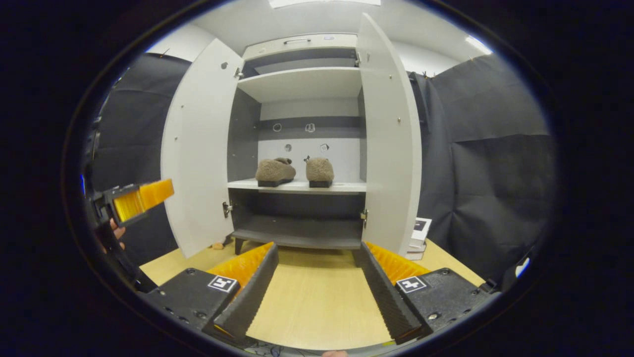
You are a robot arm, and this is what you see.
the surface at column 309, row 233-the light wooden floor at column 317, row 302 closer to camera ... The light wooden floor at column 317, row 302.
the surface at column 373, row 152 distance from lens ... 0.355 meters.
the dark bottom shelf at column 297, row 238 depth estimate ... 0.467 meters.
depth margin the surface at column 359, row 174 over the surface at column 288, row 182 ... 0.175 meters.
the surface at column 316, row 144 depth beyond the surface at column 223, row 106 ... 0.284 meters.
